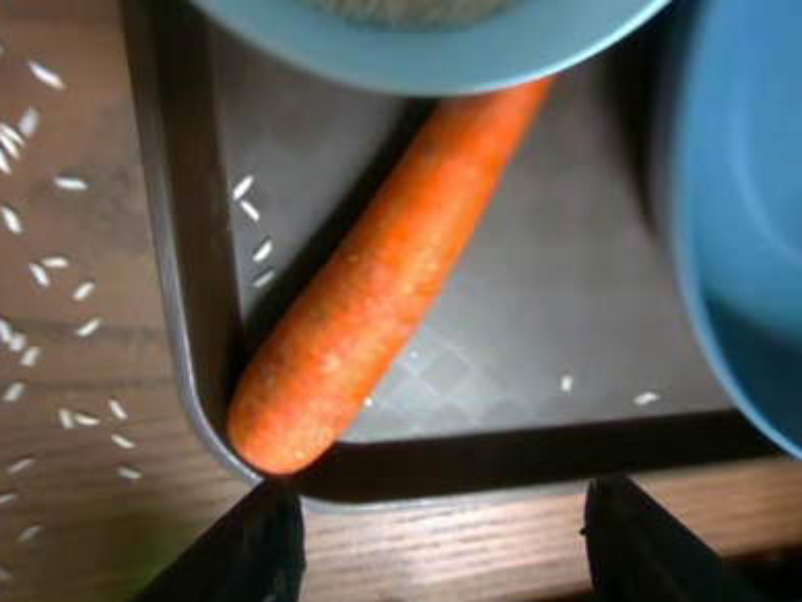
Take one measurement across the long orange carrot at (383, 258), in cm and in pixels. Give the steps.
Actual size ~ 2.5 cm
Edges: (350, 236), (434, 294)
Apparent size = sqrt((434 - 350)**2 + (294 - 236)**2) = 102 px
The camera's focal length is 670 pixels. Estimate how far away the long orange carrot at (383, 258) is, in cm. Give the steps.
Distance from the camera = focal length * actual size / apparent size = 670 * 2.5 / 102 = 16.4 cm
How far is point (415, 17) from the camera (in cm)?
14.9
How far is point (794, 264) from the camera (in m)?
0.202
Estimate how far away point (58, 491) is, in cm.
18.8
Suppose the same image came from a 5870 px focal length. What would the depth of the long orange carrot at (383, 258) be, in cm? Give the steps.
Distance from the camera = focal length * actual size / apparent size = 5870 * 2.5 / 102 = 143.9 cm
